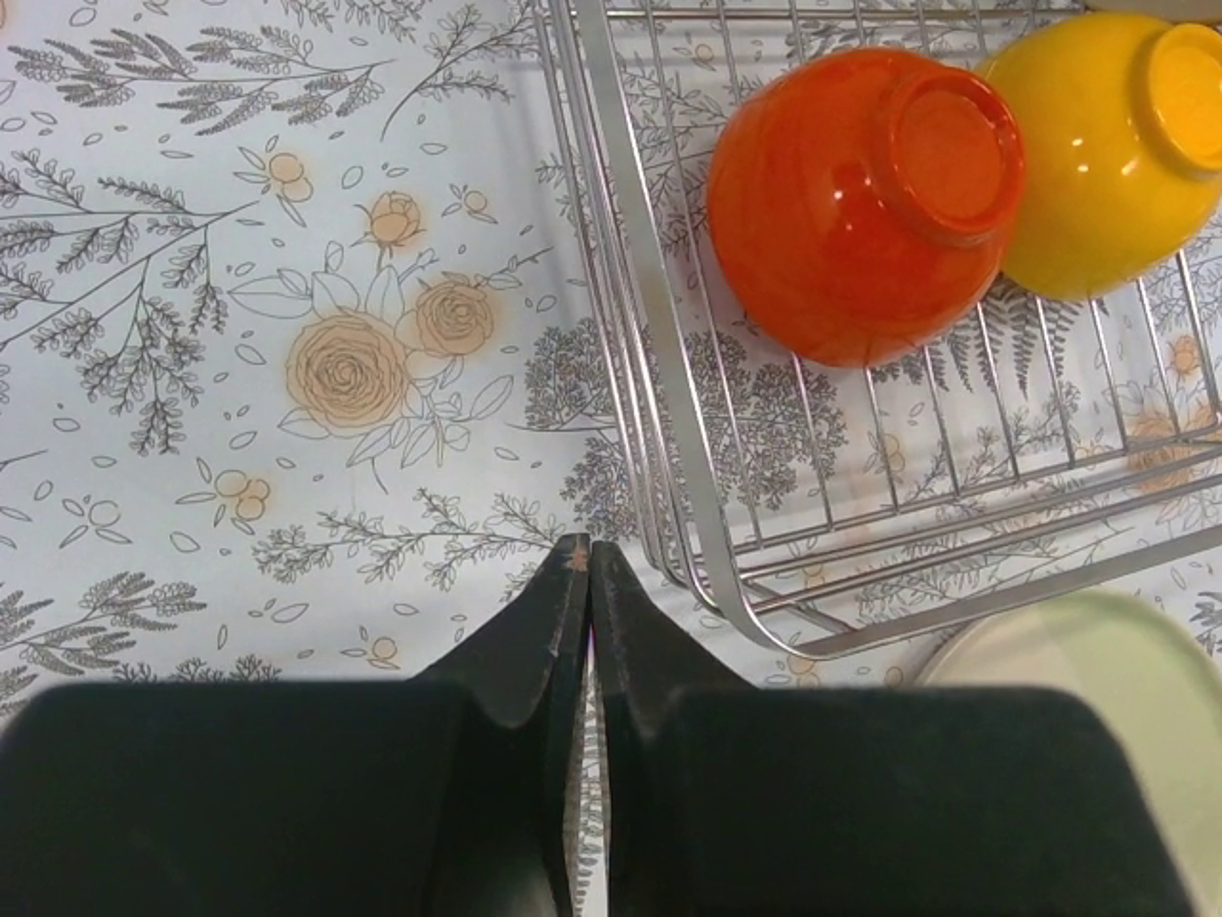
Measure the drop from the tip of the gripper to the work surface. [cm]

I'd estimate 11.5 cm.

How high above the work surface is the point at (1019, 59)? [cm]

It's 5.2 cm up.

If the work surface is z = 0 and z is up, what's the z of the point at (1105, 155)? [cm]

It's 7.4 cm up.

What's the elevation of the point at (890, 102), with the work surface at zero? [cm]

It's 8.3 cm up.

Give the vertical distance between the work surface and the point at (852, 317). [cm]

It's 6.0 cm up.

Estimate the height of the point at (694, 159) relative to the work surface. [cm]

Its height is 0.0 cm.

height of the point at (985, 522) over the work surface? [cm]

It's 0.0 cm up.

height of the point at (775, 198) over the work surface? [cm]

Its height is 5.8 cm.

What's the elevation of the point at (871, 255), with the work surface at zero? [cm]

Its height is 7.4 cm.

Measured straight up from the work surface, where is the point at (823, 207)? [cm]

Its height is 7.0 cm.

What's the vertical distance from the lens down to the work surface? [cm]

It's 26.0 cm up.

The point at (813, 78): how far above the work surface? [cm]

Its height is 6.4 cm.

